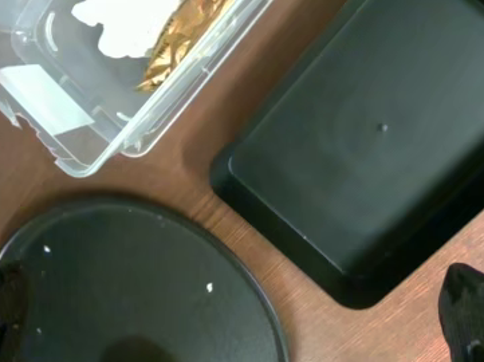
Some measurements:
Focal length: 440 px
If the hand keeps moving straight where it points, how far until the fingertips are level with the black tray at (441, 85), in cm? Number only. 27.4
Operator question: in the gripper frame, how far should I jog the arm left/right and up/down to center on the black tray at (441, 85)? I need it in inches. right 6.9; down 1.9
